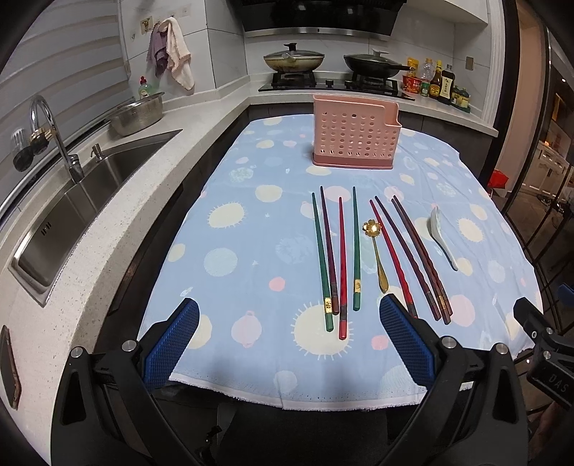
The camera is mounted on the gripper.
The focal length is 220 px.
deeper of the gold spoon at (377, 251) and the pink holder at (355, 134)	The pink holder
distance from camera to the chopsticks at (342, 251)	11.5 inches
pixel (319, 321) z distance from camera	9.0 inches
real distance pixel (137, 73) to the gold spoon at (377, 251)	47.8 inches
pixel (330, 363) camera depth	7.6 inches
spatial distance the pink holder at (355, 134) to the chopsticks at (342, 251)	9.9 inches
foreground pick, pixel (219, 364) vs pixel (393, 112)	Pixel (219, 364)
